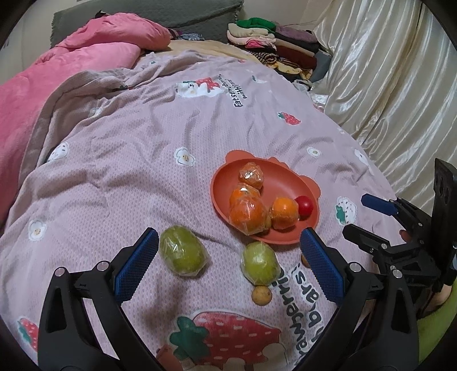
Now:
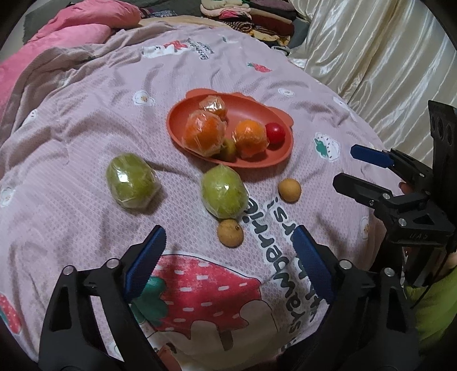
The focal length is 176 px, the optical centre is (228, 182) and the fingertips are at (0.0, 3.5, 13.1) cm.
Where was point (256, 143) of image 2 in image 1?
[290, 221]
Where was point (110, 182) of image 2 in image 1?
[166, 255]
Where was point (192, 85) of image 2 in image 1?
[230, 143]
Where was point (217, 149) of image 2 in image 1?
[259, 230]
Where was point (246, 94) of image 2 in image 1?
[279, 157]
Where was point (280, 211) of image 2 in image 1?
[300, 274]
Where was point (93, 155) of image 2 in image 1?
[138, 215]
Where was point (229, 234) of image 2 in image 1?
[262, 298]
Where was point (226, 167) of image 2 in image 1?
[264, 245]
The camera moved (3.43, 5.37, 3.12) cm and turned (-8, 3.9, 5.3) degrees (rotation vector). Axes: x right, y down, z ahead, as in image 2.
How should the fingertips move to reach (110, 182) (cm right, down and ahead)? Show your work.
In image 1: (166, 255)
Lens distortion: too large to triangulate
Estimated depth ≈ 12.3 cm
Right of the camera ≈ -9.8 cm
Down from the camera ≈ 0.0 cm
Offset = (right, down, depth) − fingertips = (-9.8, 0.0, 12.3) − (0.0, 3.5, 13.1) = (-9.8, -3.5, -0.8) cm
If I closed now, would that point be between the fingertips? no
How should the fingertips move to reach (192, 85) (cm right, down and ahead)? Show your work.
In image 1: (230, 143)
Lens distortion: too large to triangulate
Estimated depth ≈ 25.5 cm
Right of the camera ≈ -5.9 cm
Down from the camera ≈ -16.1 cm
Offset = (right, down, depth) − fingertips = (-5.9, -16.1, 25.5) − (0.0, 3.5, 13.1) = (-5.9, -19.6, 12.4) cm
If I closed now, would that point be between the fingertips? no
